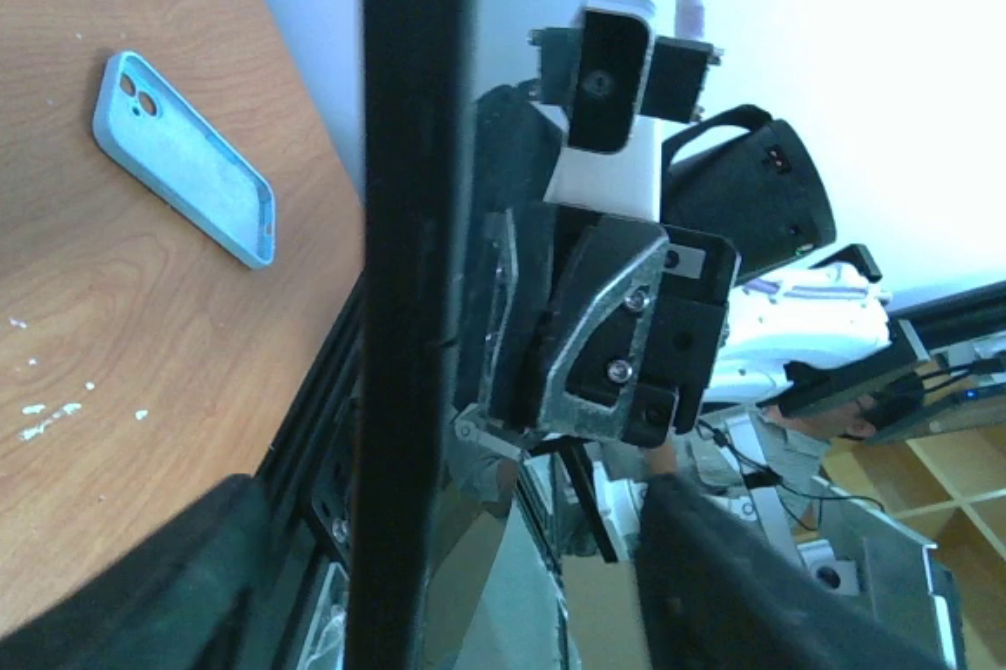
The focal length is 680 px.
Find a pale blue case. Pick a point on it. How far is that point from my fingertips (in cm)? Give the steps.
Where the fingertips would meet: at (453, 515), depth: about 9.5 cm
Pale blue case: at (183, 157), depth: about 42.4 cm
Forward = object depth - fingertip depth = 42.4 - 9.5 = 32.9 cm
Right of the fingertips: about -16.3 cm
Down from the fingertips: about -10.3 cm
Total distance = sqrt(forward^2 + right^2 + down^2) = sqrt(32.9^2 + (-16.3)^2 + (-10.3)^2) = 38.1 cm
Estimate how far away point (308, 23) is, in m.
0.693
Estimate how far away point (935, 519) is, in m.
3.613
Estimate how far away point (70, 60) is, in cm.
35.8
